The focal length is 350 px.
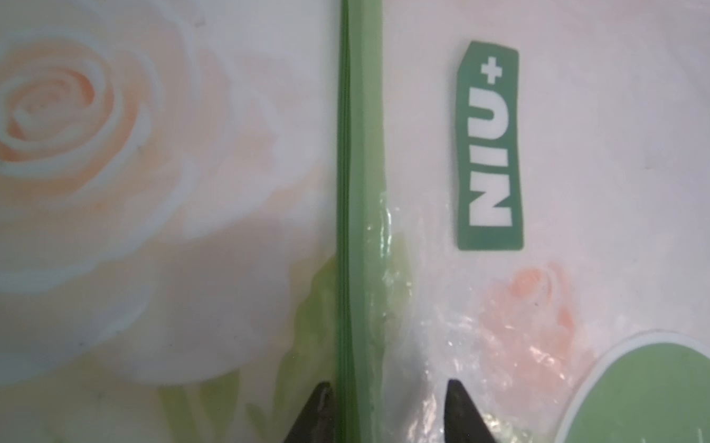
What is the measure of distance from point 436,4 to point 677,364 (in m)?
0.150

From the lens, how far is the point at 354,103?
0.366ft

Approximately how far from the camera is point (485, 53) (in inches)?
4.71

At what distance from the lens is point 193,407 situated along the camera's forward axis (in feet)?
0.328

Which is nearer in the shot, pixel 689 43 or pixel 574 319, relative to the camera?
pixel 574 319

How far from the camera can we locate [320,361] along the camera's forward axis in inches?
4.16

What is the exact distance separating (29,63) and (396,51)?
0.101 m

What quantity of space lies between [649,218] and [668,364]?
5.0 centimetres

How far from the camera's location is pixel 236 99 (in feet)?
0.354

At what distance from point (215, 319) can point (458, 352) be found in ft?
0.234

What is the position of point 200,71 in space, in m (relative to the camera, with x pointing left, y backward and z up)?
(0.044, -0.107, 0.041)

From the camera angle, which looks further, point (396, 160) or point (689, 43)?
point (689, 43)

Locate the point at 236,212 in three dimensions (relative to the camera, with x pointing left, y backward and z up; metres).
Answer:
(0.033, -0.106, 0.003)

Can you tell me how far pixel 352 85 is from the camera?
0.112 m

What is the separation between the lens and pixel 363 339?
0.105m

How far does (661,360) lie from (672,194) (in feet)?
0.194

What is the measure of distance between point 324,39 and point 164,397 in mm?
105

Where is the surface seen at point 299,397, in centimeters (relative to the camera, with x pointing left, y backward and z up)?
(1.5, -10.4, -4.6)

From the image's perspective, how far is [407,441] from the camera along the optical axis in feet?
0.343

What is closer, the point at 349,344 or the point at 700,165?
the point at 349,344

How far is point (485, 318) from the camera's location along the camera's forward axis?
0.367ft
